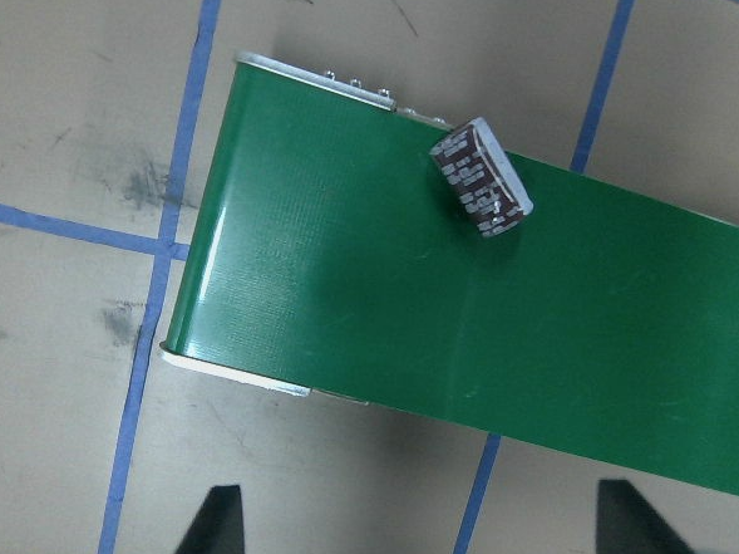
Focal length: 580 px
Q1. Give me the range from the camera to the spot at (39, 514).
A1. 38.3 centimeters

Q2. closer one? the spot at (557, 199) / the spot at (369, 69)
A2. the spot at (557, 199)

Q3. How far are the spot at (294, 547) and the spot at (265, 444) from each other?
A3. 8.0 centimeters

